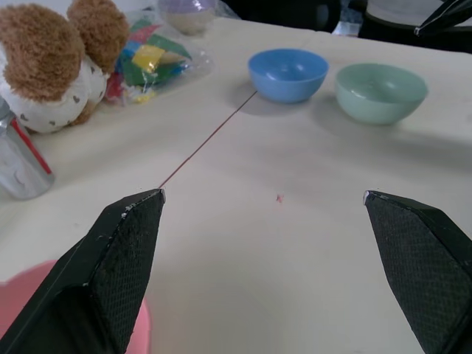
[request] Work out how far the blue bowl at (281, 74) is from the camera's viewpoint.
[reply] ~0.474m.
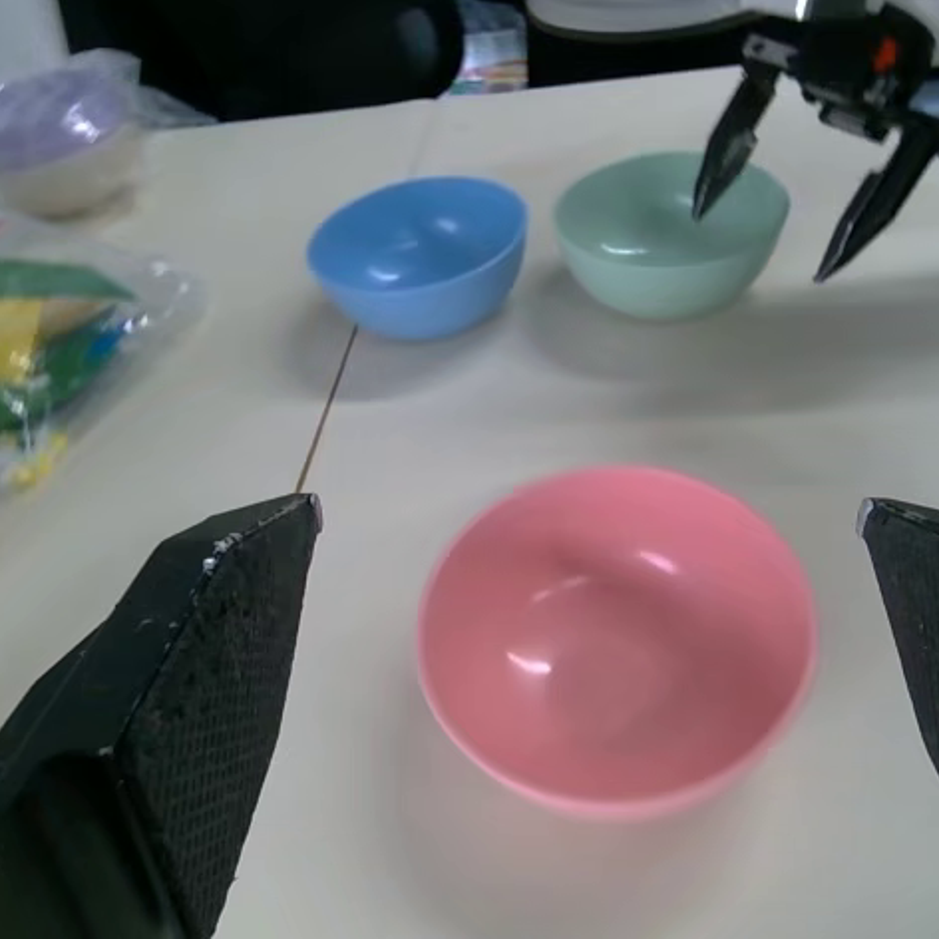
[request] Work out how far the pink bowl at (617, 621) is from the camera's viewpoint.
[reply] ~0.287m.
